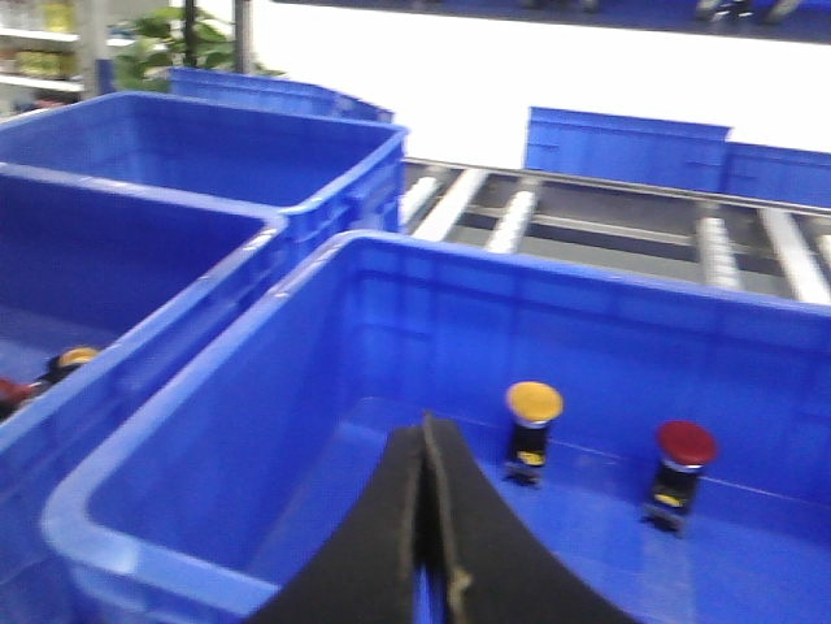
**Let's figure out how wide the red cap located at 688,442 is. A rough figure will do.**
around 37 millimetres

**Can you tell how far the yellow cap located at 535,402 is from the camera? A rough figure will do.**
around 460 millimetres

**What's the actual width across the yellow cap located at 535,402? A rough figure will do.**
around 39 millimetres

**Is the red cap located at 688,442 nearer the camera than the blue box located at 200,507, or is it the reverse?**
the blue box

